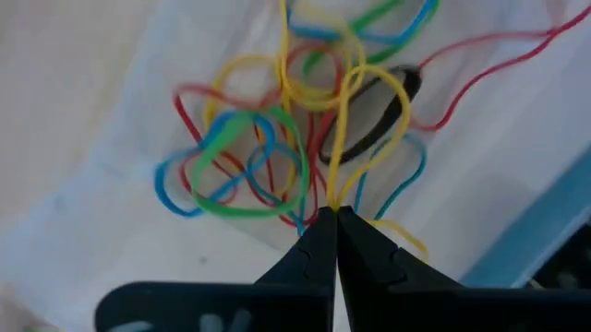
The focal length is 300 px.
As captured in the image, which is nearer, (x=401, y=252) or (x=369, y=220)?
(x=401, y=252)

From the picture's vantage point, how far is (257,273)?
18.2 cm

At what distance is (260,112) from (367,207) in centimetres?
7.9

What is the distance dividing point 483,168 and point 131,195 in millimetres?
196

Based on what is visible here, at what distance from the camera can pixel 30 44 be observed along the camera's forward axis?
14.3cm

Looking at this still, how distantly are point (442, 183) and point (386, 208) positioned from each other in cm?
3.5

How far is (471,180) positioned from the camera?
167mm

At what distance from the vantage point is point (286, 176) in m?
0.154

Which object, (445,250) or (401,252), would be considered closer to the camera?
(401,252)

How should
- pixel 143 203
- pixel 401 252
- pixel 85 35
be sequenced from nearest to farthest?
pixel 401 252, pixel 85 35, pixel 143 203

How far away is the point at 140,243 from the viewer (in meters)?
0.174

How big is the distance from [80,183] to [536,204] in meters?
0.259

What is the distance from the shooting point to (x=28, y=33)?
0.464 ft

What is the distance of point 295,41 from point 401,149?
77 mm

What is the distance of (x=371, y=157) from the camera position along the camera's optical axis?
0.159m

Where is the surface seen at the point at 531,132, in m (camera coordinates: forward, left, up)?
(0.160, -0.126, 0.020)

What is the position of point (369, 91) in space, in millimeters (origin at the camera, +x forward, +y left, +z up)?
(149, -36, 39)

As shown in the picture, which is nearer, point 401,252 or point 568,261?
point 401,252

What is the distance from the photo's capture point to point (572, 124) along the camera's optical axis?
161 millimetres

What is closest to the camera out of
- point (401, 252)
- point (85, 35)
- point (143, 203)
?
point (401, 252)

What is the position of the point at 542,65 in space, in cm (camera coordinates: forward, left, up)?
(15.1, -12.5, 5.4)

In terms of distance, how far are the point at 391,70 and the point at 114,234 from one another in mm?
176

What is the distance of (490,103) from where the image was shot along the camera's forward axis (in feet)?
0.507
